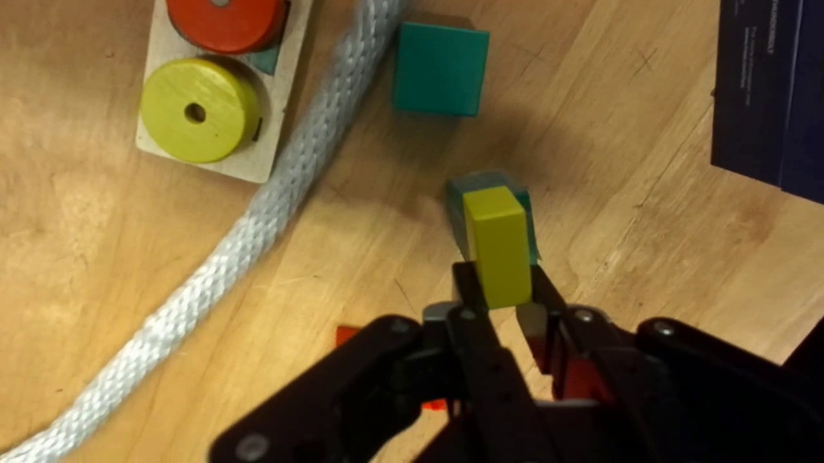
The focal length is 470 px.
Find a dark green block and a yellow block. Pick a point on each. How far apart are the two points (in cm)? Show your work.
Dark green block: at (441, 52), depth ≈ 17.8 cm
Yellow block: at (493, 209), depth ≈ 15.0 cm
Offset across the image ≈ 6.3 cm
Depth offset = 17.8 - 15.0 = 2.8 cm
Distance = √(offset across the image² + depth offset²) = √(6.3² + 2.8²) = 6.9 cm
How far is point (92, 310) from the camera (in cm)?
22.6
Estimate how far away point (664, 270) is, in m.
0.254
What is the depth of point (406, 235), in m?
0.230
